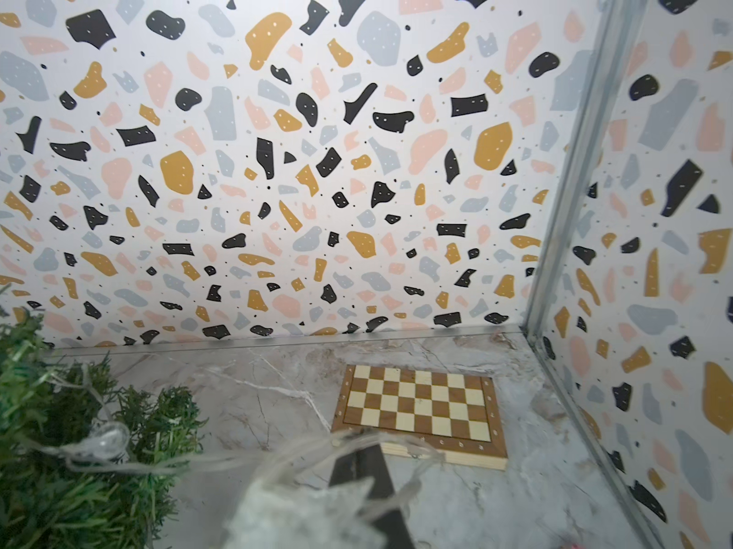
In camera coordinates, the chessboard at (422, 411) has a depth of 0.460 metres.
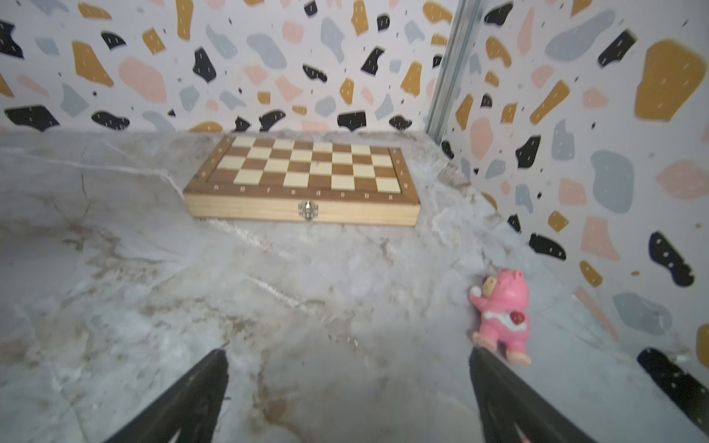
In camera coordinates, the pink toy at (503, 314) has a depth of 0.183 metres.
